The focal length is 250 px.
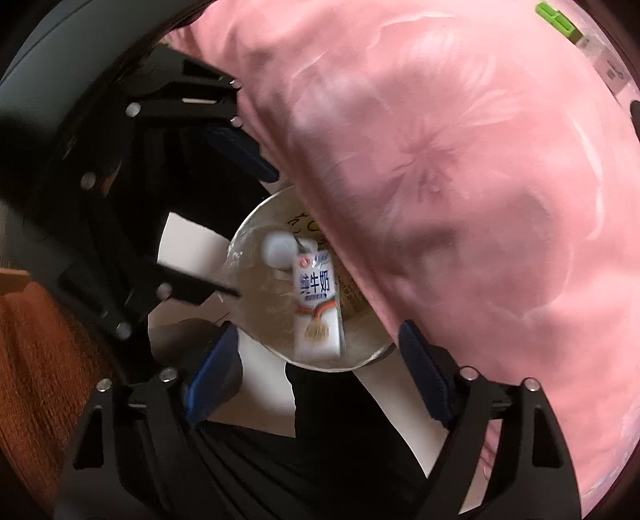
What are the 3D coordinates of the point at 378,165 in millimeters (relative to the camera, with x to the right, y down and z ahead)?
(26, -41, 97)

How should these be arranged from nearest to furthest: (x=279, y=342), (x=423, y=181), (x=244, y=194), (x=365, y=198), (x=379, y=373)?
(x=423, y=181) < (x=365, y=198) < (x=279, y=342) < (x=244, y=194) < (x=379, y=373)

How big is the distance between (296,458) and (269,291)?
269mm

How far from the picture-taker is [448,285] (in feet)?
0.323

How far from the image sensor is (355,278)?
191 millimetres

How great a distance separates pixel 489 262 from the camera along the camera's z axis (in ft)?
0.251

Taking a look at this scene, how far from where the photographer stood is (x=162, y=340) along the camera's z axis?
427 mm

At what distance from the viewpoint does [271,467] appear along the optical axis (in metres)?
0.186

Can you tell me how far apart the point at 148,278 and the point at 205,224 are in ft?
1.016

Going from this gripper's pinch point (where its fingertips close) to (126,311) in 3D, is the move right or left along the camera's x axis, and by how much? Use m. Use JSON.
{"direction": "left", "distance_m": 0.083}

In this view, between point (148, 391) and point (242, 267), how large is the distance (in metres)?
0.295

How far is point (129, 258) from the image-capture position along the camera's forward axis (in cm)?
8.3

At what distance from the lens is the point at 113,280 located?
77 millimetres

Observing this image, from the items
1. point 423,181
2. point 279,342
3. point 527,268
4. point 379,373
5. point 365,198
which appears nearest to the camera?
point 527,268

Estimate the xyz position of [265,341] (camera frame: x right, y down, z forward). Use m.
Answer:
(-0.068, 0.105, 0.305)

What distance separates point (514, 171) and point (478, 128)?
0.019 meters

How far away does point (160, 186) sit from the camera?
244 mm

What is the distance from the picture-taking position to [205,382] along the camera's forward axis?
7.7cm

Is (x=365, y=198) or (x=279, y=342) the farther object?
(x=279, y=342)

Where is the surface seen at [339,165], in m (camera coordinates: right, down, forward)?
(0.010, -0.047, 0.113)

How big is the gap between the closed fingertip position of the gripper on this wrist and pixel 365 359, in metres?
0.192

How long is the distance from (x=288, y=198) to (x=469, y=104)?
29.9 centimetres

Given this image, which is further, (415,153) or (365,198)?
(365,198)

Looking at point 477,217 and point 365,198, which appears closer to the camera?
point 477,217

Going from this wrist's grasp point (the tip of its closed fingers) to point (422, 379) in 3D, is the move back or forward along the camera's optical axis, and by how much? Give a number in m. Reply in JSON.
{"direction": "back", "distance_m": 0.043}

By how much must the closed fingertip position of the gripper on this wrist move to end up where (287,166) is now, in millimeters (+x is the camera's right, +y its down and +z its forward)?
(-23, -106, 40)

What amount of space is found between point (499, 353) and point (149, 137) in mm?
346
